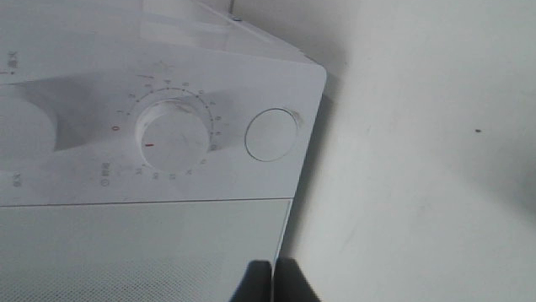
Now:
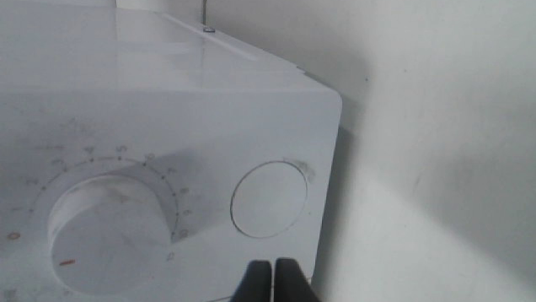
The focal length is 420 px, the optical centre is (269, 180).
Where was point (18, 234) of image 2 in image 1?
[118, 128]
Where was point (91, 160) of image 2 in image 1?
[167, 88]
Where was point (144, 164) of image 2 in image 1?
[197, 96]
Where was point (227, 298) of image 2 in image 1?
[235, 200]
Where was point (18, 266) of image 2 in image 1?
[114, 149]
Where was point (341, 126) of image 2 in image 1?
[325, 95]
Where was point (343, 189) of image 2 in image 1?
[322, 139]
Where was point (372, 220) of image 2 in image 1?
[338, 159]
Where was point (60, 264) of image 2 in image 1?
[145, 145]
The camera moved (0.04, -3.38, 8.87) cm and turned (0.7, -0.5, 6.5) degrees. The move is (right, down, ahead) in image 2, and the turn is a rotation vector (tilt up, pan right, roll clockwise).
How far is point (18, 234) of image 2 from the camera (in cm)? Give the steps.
Same point in image 1: (118, 128)
Lens distortion: small
Without the rotation = (118, 128) rotated by (-0.7, 0.5, -6.5) degrees = (118, 150)
Shift in x = 118 − 18 = 100 px
Pixels from centre = 118 − 269 = -151 px
Depth = (focal length × move right − pixels from centre × move ahead) / shift = (420 × 0.04 − (-151) × 8.87) / 100 = (16.8 − (-1339.37)) / 100 = 1356.17 / 100 = 13.6 cm
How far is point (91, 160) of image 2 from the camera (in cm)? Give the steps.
Same point in image 1: (167, 88)
Lens distortion: small
Without the rotation = (167, 88) rotated by (-0.7, 0.5, -6.5) degrees = (162, 105)
Shift in x = 162 − 91 = 71 px
Pixels from centre = 162 − 269 = -107 px
Depth = (focal length × move right − pixels from centre × move ahead) / shift = (420 × 0.04 − (-107) × 8.87) / 71 = (16.8 − (-949.09)) / 71 = 965.89 / 71 = 13.6 cm
